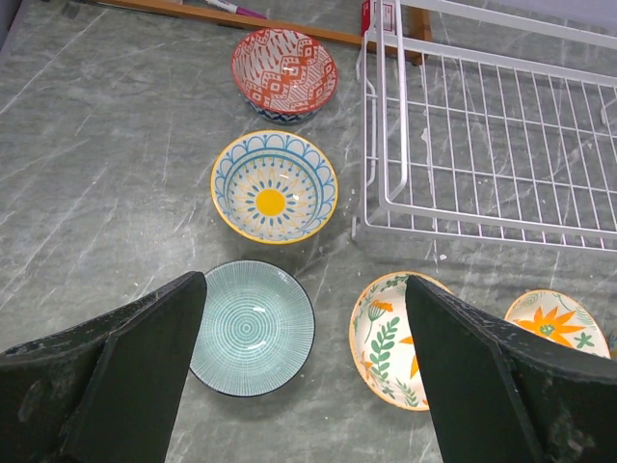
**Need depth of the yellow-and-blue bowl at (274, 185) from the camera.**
413 millimetres

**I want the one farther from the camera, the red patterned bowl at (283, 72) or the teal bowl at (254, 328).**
The red patterned bowl

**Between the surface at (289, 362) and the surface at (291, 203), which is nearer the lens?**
The surface at (289, 362)

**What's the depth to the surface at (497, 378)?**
75 millimetres

